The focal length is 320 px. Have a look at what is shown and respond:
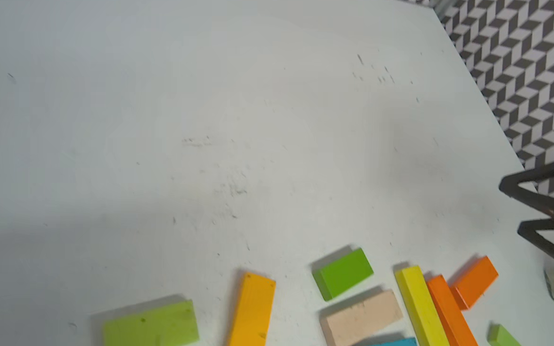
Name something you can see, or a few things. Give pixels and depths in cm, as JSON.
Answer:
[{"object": "amber block", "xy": [246, 336], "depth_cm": 24.7}]

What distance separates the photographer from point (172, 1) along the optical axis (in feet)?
1.34

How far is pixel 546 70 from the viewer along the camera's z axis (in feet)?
2.04

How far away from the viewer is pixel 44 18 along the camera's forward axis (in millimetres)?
322

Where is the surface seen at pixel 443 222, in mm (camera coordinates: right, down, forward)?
(227, 63, 427)

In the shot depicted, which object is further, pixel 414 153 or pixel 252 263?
pixel 414 153

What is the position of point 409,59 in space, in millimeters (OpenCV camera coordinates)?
(247, -194, 601)

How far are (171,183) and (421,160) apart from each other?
0.36 m

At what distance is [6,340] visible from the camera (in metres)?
0.20

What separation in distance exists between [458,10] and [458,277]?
625mm

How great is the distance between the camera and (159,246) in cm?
26.4

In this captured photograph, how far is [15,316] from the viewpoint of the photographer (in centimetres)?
20.6

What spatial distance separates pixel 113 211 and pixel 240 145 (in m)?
0.14

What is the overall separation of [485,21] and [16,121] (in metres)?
0.84

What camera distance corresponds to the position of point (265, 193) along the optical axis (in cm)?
33.2

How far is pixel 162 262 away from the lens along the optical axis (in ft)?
0.85

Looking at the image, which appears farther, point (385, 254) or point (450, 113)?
point (450, 113)

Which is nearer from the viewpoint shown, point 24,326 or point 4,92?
point 24,326
